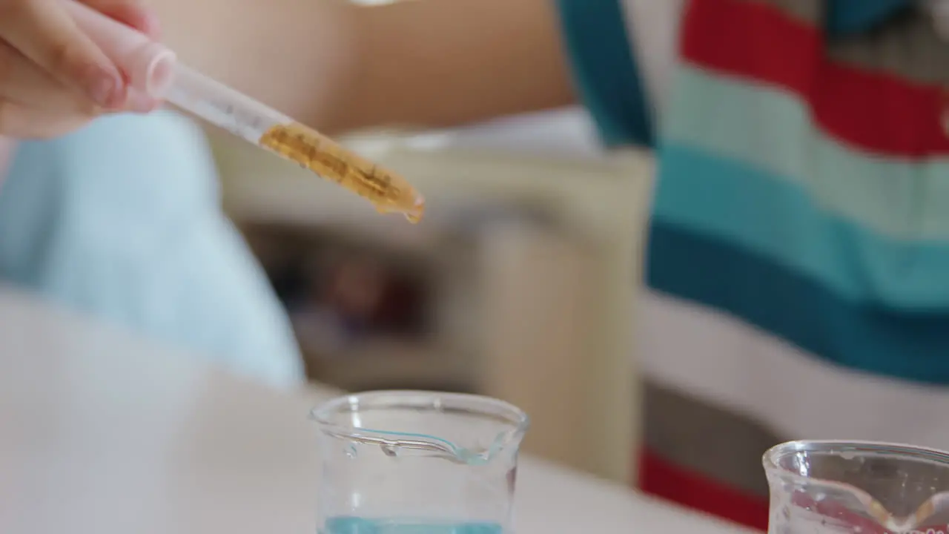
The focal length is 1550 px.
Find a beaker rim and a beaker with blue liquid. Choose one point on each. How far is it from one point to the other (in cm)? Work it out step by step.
Beaker rim: pixel (420, 403), depth ≈ 37.6 cm
Beaker with blue liquid: pixel (417, 463), depth ≈ 34.8 cm
Gap in the image plane ≈ 1.1 cm
Depth gap = 37.6 - 34.8 = 2.8 cm
Straight-line distance = √(gap in the image plane² + depth gap²) = √(1.1² + 2.8²) = 3.0 cm
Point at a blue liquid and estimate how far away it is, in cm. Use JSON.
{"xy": [405, 526], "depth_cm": 34.6}
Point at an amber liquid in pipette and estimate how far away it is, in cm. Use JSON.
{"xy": [345, 169], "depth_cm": 36.4}
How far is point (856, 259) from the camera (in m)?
0.52
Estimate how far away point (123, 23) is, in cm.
38.2
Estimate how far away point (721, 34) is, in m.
0.54
